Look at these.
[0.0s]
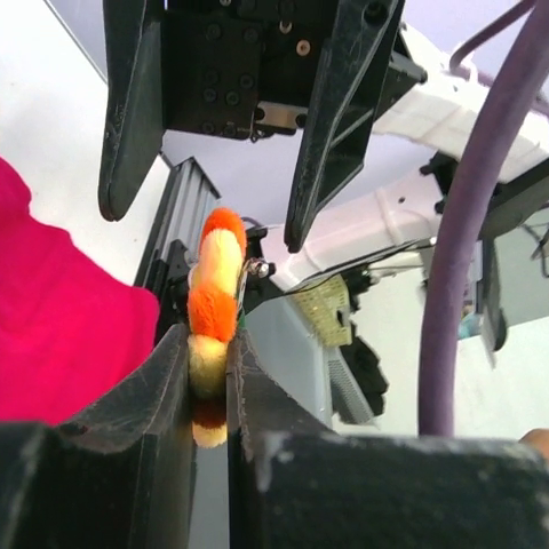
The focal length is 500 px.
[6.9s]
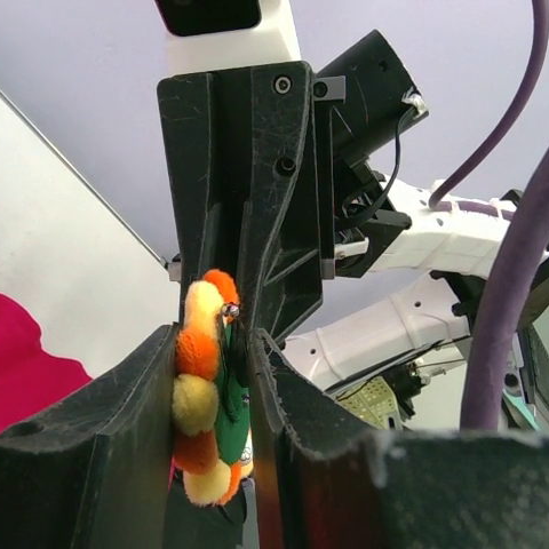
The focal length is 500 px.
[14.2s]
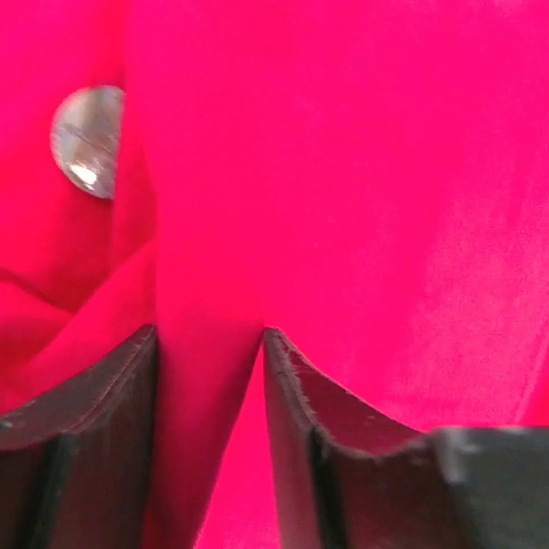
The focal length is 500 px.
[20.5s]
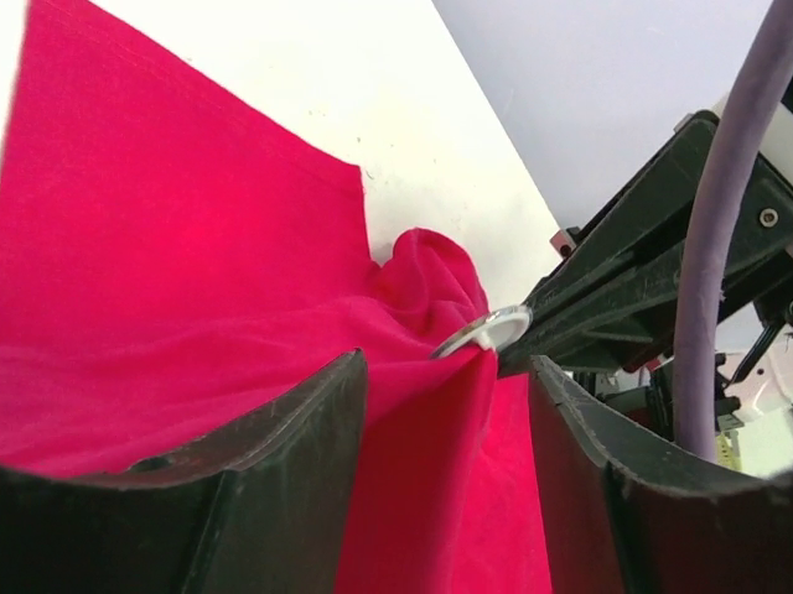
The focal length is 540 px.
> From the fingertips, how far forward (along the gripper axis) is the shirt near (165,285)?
About 6.5 centimeters
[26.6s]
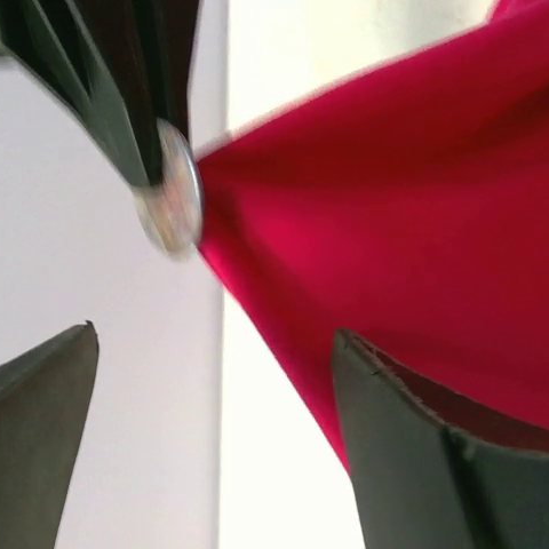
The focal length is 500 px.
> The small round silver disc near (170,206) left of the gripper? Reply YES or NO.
YES
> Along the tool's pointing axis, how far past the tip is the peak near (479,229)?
About 4.3 centimeters
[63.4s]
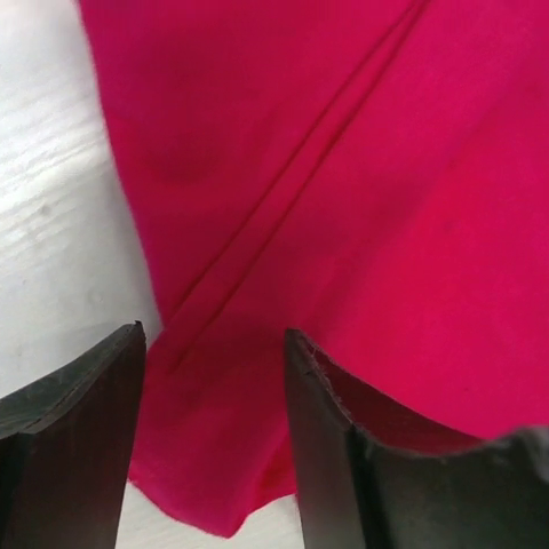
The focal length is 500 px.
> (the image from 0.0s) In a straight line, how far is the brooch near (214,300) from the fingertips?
About 3.1 centimeters
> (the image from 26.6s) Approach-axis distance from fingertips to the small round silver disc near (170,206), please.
About 3.6 centimeters
